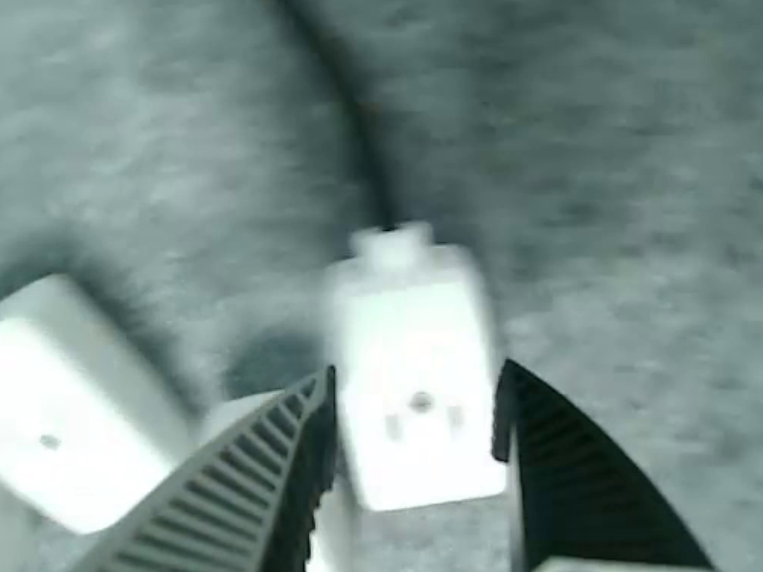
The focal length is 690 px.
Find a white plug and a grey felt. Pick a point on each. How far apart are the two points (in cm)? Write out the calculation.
White plug: pixel (408, 318), depth ≈ 12.5 cm
Grey felt: pixel (635, 98), depth ≈ 13.0 cm
Offset across the image ≈ 6.0 cm
Depth offset = 13.0 − 12.5 = 0.5 cm
Total distance = √(offset across the image² + depth offset²) = √(6.0² + 0.5²) = 6.0 cm
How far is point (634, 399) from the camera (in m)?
0.154
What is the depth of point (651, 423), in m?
0.157
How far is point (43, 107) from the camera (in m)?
0.130
